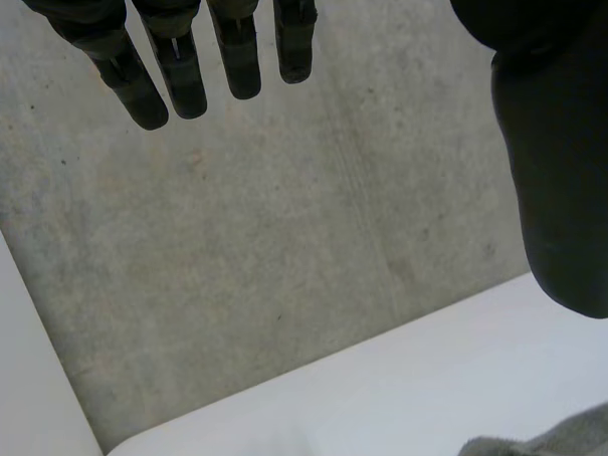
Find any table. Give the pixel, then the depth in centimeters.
(386, 396), 54.0 centimeters
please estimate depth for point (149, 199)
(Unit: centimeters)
64.7
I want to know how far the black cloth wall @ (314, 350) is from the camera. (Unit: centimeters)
No black cloth wall visible.
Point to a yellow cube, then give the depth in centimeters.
Not in the image.
